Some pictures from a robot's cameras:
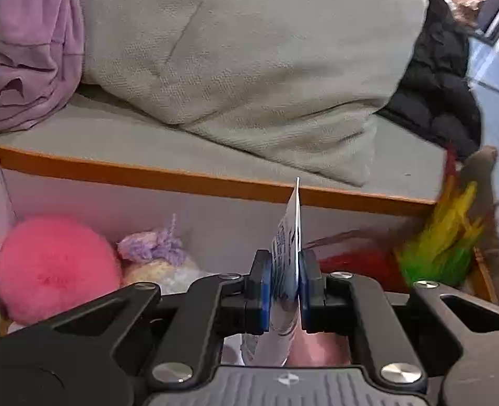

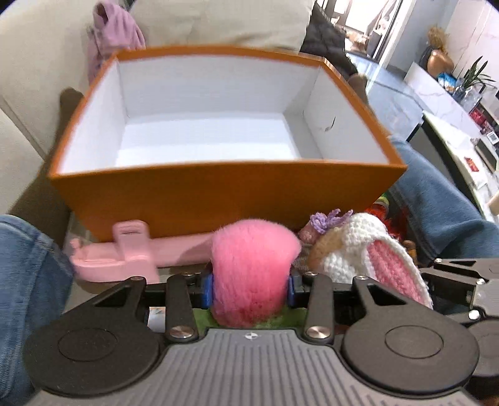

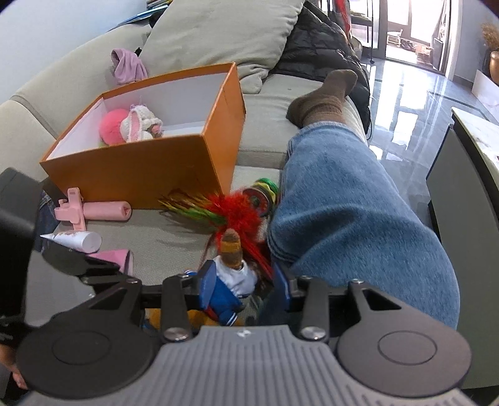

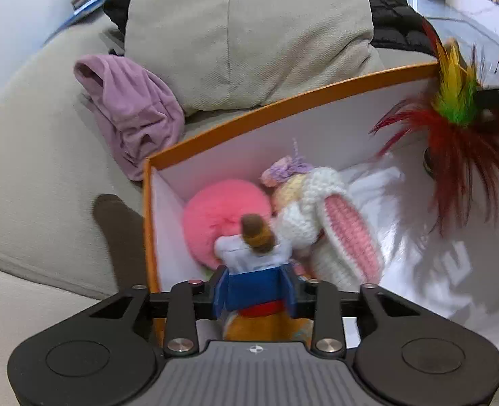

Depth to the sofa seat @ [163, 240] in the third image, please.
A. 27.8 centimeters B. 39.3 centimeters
A.
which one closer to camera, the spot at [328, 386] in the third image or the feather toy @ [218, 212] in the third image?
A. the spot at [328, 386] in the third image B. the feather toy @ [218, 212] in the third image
A.
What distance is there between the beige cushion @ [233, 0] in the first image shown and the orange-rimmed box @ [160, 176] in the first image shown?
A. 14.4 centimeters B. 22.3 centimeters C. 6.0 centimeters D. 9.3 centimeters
B.
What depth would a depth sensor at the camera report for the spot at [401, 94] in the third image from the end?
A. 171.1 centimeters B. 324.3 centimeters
A.
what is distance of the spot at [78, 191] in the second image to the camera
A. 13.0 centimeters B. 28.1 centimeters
A.
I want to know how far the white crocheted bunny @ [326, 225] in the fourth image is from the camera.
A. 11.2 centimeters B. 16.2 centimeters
B.
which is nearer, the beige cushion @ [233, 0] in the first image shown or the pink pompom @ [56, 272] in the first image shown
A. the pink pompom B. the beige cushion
A.
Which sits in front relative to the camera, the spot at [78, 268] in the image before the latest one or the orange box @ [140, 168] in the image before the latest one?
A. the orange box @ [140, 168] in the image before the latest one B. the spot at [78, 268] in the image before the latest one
B.
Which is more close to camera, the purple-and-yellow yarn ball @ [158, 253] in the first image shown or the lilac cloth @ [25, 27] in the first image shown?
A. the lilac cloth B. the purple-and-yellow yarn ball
B.
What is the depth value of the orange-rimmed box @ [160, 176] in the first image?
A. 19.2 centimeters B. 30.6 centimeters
A.
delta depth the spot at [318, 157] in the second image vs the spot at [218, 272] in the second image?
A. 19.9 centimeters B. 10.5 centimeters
A.
